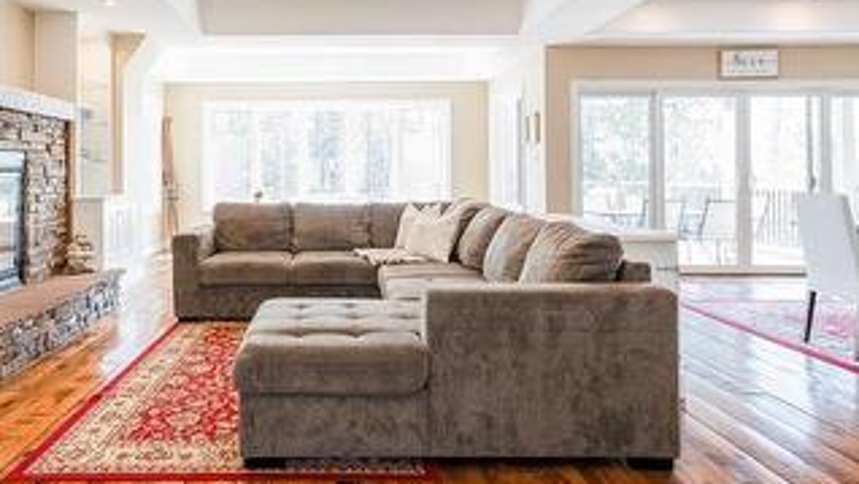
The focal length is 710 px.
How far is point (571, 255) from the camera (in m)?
2.641
